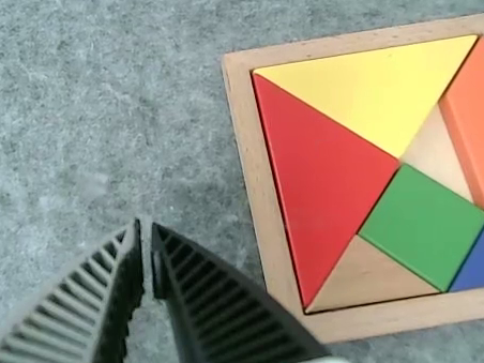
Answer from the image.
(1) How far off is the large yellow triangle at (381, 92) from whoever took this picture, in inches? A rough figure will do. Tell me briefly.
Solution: Close to 8 inches.
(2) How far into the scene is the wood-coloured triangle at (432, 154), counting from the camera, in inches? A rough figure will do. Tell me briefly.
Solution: About 7 inches from the camera.
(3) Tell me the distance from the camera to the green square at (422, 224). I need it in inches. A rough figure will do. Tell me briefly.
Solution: 7 inches or so.
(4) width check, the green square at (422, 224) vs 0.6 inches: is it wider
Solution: yes
